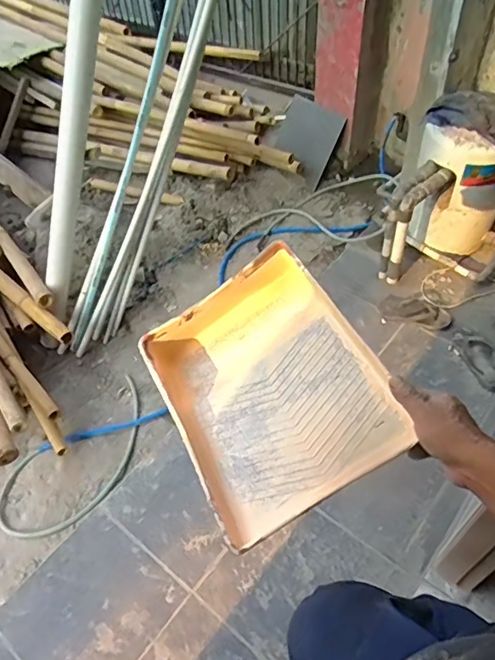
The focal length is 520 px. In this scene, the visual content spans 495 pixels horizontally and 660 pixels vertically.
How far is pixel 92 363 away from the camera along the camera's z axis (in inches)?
88.13

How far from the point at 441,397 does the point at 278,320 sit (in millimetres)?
289

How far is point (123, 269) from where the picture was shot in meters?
2.269

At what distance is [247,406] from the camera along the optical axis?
0.718 m

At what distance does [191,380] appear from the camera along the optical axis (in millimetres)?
816

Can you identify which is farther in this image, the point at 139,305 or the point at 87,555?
the point at 139,305

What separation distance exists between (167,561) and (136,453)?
0.437 metres

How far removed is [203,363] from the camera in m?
0.819

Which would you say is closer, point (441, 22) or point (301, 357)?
point (301, 357)

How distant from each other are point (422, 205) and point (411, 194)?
0.156 metres

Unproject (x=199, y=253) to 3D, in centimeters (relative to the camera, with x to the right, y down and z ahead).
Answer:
(-24.8, -39.2, 266.2)

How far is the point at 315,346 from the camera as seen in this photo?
0.718 metres

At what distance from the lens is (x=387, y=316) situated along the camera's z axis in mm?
2131

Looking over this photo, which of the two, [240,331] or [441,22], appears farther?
[441,22]

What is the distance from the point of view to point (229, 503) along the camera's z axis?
0.644 m

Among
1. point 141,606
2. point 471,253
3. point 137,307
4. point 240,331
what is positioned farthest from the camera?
point 137,307

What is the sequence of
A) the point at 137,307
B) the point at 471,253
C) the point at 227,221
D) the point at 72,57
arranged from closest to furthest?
the point at 72,57 < the point at 471,253 < the point at 137,307 < the point at 227,221

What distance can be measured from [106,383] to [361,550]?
1.193 m

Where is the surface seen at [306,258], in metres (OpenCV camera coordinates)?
(0.301, -0.366, 2.662)

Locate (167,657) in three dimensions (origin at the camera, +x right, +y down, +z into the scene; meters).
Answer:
(-0.212, 0.871, 1.379)

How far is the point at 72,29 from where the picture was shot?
5.473 feet

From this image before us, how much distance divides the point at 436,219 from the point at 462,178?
0.205m

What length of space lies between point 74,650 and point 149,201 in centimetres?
163.2
